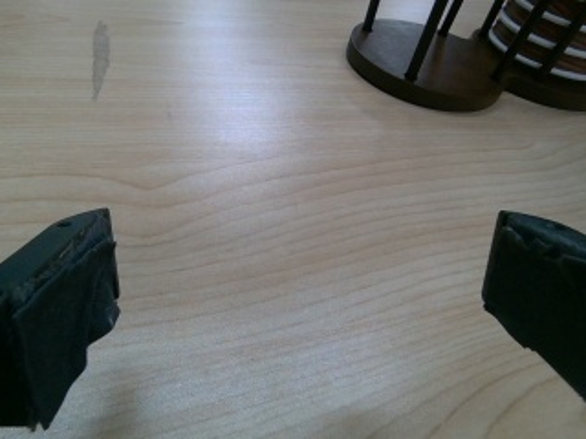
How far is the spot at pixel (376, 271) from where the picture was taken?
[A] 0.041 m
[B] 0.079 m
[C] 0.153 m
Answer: [C] 0.153 m
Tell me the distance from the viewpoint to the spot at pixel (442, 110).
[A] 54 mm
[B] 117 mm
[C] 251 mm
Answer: [C] 251 mm
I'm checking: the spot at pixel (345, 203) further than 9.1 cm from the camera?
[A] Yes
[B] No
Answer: [A] Yes
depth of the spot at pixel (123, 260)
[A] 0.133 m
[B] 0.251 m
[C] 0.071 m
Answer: [A] 0.133 m
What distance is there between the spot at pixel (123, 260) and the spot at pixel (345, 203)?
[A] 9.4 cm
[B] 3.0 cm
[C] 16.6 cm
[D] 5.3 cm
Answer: [A] 9.4 cm
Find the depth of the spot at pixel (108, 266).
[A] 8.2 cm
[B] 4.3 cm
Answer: [A] 8.2 cm
